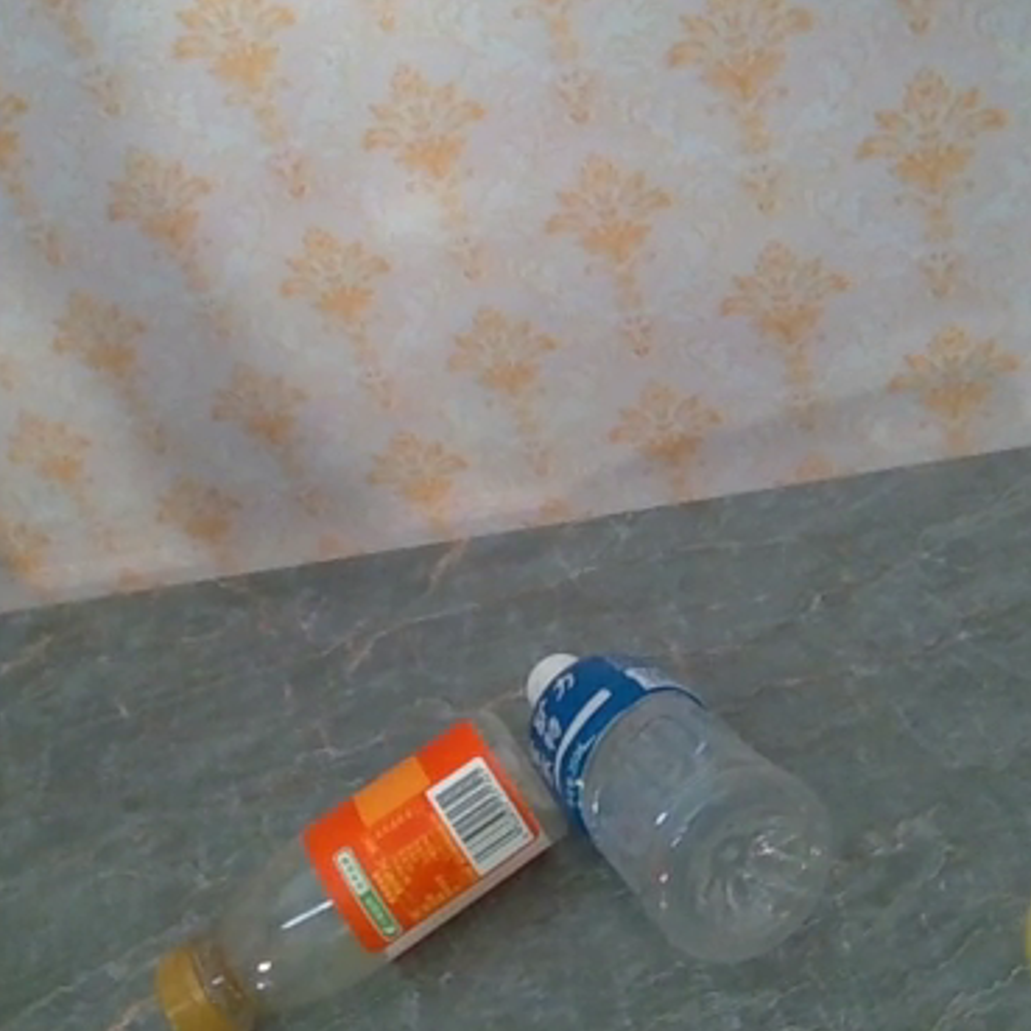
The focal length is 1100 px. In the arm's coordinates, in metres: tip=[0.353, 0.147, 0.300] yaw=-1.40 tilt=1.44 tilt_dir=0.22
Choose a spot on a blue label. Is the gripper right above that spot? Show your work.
Blue label: pixel (593, 691)
Where the gripper would land: below the picture
Error right in the picture ≈ -0.031 m
Error up in the picture ≈ 0.239 m
Picture right, in the arm's axes = (cos(yaw), sin(yaw)) = (cos(-1.40), sin(-1.40)) = (0.170, -0.985)
Picture up, in the arm's axes = (-sin(yaw), cos(yaw)) = (0.985, 0.170)
Move = error right × picture right + error up × picture up = -0.031 × (0.170, -0.985) + 0.239 × (0.985, 0.170) = (0.230, 0.071) m
Goal = tip + move = (0.353, 0.147) + (0.230, 0.071) = (0.583, 0.218) m
Length of the move = √(0.230² + 0.071²) = 0.241 m
Lined up (within 0.02 m)? 0.241 ≥ 0.02, so no
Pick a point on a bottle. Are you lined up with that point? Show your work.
Bottle: pixel (716, 836)
Where the gripper would land: below the picture
Error right in the picture ≈ 0.003 m
Error up in the picture ≈ 0.160 m
Picture right, in the arm's axes = (cos(yaw), sin(yaw)) = (cos(-1.40), sin(-1.40)) = (0.170, -0.985)
Picture up, in the arm's axes = (-sin(yaw), cos(yaw)) = (0.985, 0.170)
Move = error right × picture right + error up × picture up = 0.003 × (0.170, -0.985) + 0.160 × (0.985, 0.170) = (0.158, 0.024) m
Goal = tip + move = (0.353, 0.147) + (0.158, 0.024) = (0.511, 0.171) m
Length of the move = √(0.158² + 0.024²) = 0.160 m
Lined up (within 0.02 m)? 0.160 ≥ 0.02, so no
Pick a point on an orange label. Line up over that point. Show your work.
Orange label: pixel (437, 825)
Where the gripper would land: below the picture
Error right in the picture ≈ -0.095 m
Error up in the picture ≈ 0.198 m
Picture right, in the arm's axes = (cos(yaw), sin(yaw)) = (cos(-1.40), sin(-1.40)) = (0.170, -0.985)
Picture up, in the arm's axes = (-sin(yaw), cos(yaw)) = (0.985, 0.170)
Move = error right × picture right + error up × picture up = -0.095 × (0.170, -0.985) + 0.198 × (0.985, 0.170) = (0.179, 0.127) m
Goal = tip + move = (0.353, 0.147) + (0.179, 0.127) = (0.532, 0.274) m
Length of the move = √(0.179² + 0.127²) = 0.219 m
Lined up already (within 0.02 m)? 0.219 ≥ 0.02, so no
